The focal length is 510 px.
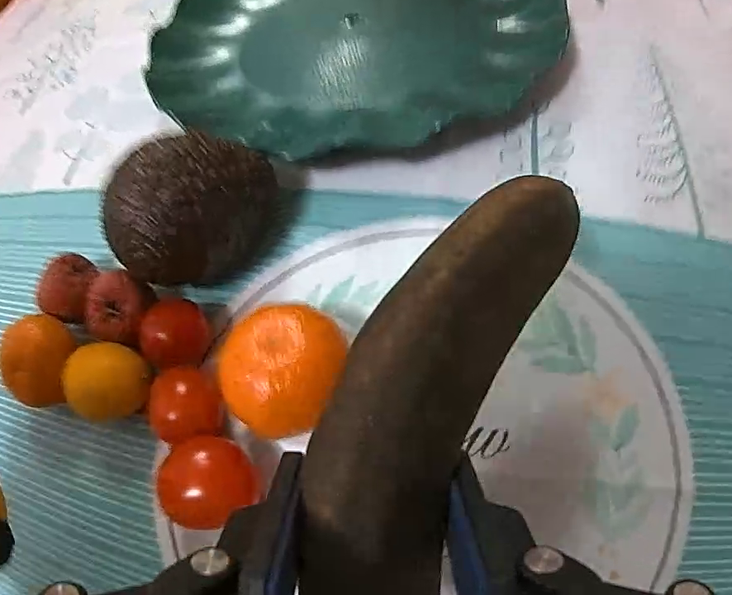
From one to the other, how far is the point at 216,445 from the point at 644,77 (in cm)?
28.0

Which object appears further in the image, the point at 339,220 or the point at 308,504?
the point at 339,220

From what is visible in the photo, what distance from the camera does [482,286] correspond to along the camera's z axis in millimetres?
121

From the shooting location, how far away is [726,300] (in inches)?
6.92

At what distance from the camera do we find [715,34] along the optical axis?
25.1cm

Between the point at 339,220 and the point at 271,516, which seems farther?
the point at 339,220

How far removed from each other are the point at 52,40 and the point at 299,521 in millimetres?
461

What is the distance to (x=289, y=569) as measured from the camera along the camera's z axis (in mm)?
84

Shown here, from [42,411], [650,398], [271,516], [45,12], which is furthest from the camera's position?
[45,12]

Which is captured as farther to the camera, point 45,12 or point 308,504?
point 45,12

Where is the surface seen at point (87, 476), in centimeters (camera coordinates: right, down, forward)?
(-11.7, 7.3, 17.9)

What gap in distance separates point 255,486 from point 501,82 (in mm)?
199

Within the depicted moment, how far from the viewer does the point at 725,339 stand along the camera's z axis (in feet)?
0.555

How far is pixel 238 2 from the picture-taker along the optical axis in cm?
29.0

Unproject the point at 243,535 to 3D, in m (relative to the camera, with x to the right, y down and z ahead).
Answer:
(-0.023, 0.045, 0.086)

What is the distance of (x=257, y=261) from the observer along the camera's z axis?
0.690ft

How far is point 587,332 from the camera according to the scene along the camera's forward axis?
17.9 cm

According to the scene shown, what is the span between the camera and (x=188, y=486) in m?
0.149

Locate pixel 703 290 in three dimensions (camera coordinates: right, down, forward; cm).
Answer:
(14.2, -0.5, 17.9)

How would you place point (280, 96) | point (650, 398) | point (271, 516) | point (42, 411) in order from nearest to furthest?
1. point (271, 516)
2. point (650, 398)
3. point (42, 411)
4. point (280, 96)

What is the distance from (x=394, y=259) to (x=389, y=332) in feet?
0.306

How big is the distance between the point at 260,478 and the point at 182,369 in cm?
4.8

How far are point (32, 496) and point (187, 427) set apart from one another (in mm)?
98
